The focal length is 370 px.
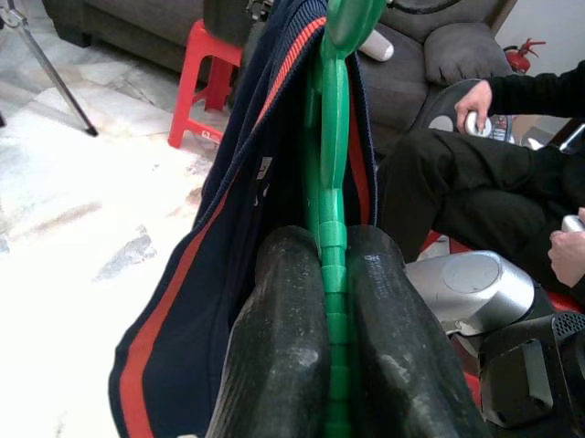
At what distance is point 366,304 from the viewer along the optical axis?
0.064 m

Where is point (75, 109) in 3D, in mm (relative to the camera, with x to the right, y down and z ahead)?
(-726, -361, 1200)

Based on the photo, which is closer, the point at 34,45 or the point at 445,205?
the point at 445,205

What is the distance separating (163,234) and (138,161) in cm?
32.4

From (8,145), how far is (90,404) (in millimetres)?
844

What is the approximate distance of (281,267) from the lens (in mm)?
70

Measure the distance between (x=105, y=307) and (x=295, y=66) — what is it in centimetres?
95.5

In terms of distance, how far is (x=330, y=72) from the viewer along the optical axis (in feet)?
0.251

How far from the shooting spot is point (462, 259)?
361 millimetres

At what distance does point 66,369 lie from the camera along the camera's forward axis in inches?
30.52

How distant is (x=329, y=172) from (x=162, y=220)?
44.06 inches

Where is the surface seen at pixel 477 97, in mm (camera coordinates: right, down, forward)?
(401, -271, 815)

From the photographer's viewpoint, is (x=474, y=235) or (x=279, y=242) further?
(x=474, y=235)

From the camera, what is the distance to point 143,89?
1518 mm

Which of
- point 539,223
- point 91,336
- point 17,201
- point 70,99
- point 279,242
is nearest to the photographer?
point 279,242

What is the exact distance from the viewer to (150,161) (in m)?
1.266

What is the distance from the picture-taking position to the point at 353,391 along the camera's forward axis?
64 mm

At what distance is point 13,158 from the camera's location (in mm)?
1090

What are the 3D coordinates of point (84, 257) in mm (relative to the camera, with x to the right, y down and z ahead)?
(-552, 101, 952)

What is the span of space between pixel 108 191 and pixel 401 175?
86.8 centimetres

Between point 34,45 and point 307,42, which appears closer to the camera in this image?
point 307,42

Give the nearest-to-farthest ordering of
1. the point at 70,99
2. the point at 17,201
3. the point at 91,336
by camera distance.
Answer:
the point at 91,336
the point at 17,201
the point at 70,99

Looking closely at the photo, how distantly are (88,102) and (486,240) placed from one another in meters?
1.400
